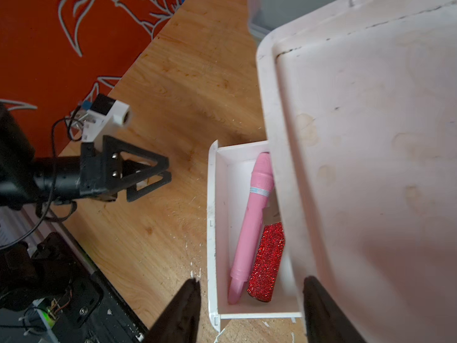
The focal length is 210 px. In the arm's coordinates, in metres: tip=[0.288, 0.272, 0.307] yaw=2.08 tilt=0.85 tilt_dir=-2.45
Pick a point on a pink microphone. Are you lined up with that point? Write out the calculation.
Pink microphone: at (261, 180)
Spot straight below the gripper: (265, 279)
Offset right in the image ≈ -0.030 m
Offset up in the image ≈ 0.128 m
Image right, in the arm's axes = (cos(yaw), sin(yaw)) = (cos(2.08), sin(2.08)) = (-0.487, 0.873)
Image up, in the arm's axes = (-sin(yaw), cos(yaw)) = (-0.873, -0.487)
Move = offset right * image right + offset up * image up = -0.030 * (-0.487, 0.873) + 0.128 * (-0.873, -0.487) = (-0.097, -0.089) m
Target = tip + move = (0.288, 0.272) + (-0.097, -0.089) = (0.191, 0.183) m
Length of the move = sqrt((-0.097)^2 + (-0.089)^2) = 0.132 m
Lined up (within 0.02 m)? 0.132 >= 0.02, so no
